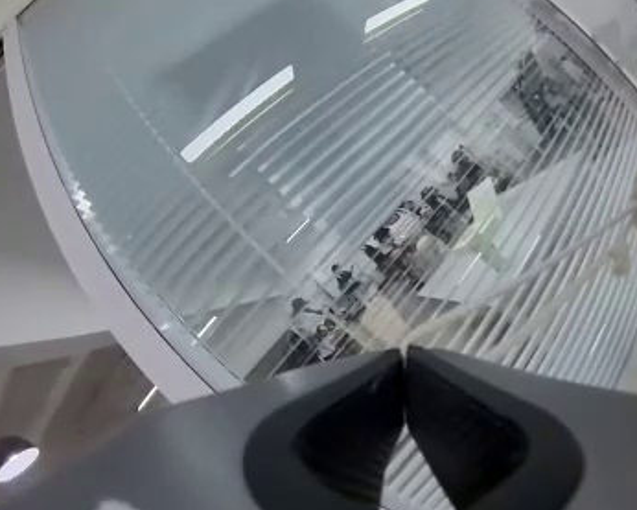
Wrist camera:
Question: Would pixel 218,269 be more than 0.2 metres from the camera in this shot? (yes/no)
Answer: Yes

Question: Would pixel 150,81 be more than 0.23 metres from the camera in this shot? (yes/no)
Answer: Yes

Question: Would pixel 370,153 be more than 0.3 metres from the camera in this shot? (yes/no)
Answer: Yes

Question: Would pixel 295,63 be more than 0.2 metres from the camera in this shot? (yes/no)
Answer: Yes

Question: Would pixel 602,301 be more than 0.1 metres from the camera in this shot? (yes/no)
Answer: Yes

